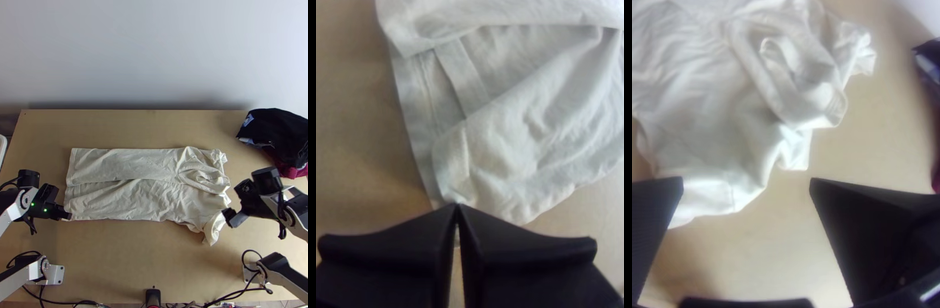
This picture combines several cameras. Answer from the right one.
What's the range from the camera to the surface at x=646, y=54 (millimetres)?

About 218 millimetres.

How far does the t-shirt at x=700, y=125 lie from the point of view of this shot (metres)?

About 0.221 metres.

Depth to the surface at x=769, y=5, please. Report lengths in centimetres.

About 24.1 centimetres.

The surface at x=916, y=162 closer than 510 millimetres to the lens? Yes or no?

Yes.

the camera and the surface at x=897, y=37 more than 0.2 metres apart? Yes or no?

Yes.

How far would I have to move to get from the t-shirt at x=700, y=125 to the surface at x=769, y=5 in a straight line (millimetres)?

About 203 millimetres.

